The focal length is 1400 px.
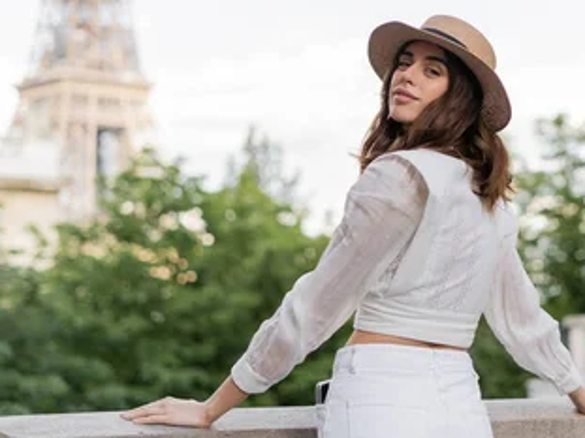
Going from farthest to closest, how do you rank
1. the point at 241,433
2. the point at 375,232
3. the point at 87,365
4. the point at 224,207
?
1. the point at 224,207
2. the point at 87,365
3. the point at 241,433
4. the point at 375,232

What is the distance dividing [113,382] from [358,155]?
2064cm

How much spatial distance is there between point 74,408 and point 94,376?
0.65 m

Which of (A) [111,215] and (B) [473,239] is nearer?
(B) [473,239]

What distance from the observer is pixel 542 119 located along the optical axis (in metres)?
36.3

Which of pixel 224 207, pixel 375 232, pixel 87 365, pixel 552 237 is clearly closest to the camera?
pixel 375 232

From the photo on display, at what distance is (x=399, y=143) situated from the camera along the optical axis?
9.77ft

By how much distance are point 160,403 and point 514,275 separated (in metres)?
0.87

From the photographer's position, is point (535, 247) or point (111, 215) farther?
point (535, 247)

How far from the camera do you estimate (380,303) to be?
2875mm

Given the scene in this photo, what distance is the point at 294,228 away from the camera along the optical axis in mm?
28756

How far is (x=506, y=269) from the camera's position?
10.6 ft

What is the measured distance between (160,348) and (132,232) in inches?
110

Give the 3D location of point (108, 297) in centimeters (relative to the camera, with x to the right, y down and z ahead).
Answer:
(-329, 141, 2540)

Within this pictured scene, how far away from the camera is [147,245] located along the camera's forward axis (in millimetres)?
26411

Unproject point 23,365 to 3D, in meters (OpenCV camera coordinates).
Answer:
(-4.10, 2.24, 21.78)

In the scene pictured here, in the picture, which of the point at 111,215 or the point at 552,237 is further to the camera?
the point at 552,237

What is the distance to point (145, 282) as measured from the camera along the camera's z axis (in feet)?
83.3

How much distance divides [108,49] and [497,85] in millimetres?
77973

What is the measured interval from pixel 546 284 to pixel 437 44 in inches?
1361

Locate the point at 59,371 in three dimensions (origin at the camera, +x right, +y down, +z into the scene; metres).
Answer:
(-3.68, 2.41, 22.49)

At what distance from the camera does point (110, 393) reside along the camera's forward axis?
73.6ft

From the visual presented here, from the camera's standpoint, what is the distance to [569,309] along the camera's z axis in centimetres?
3578
